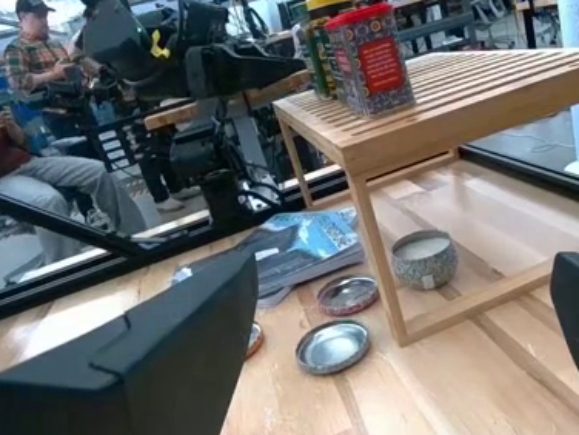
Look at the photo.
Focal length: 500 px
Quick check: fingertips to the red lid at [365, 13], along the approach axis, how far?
30.1 cm
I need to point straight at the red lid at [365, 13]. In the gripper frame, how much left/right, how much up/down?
0.8 cm to the left / 5.2 cm up
